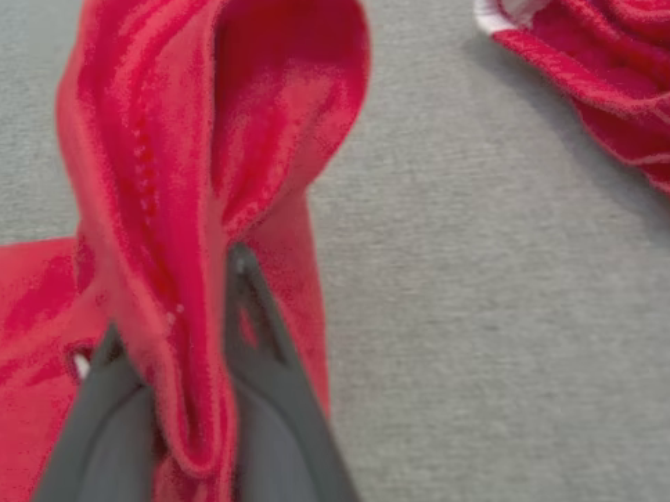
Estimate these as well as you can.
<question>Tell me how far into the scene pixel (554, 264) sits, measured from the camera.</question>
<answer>about 20.0 cm</answer>
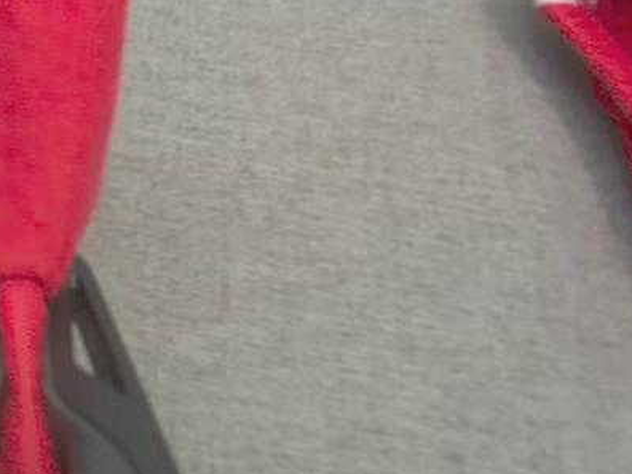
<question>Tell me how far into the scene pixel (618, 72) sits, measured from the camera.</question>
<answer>about 20.6 cm</answer>
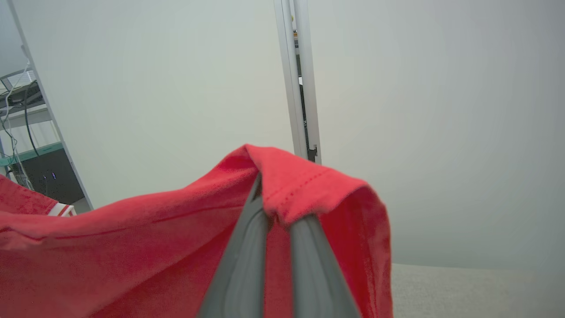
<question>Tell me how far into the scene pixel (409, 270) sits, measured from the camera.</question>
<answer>about 35.0 cm</answer>
